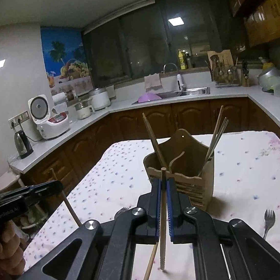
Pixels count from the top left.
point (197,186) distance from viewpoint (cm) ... 28
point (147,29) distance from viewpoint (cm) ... 171
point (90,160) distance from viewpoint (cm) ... 140
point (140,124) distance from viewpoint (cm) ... 157
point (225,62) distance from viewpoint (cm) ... 124
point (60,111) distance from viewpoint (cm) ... 164
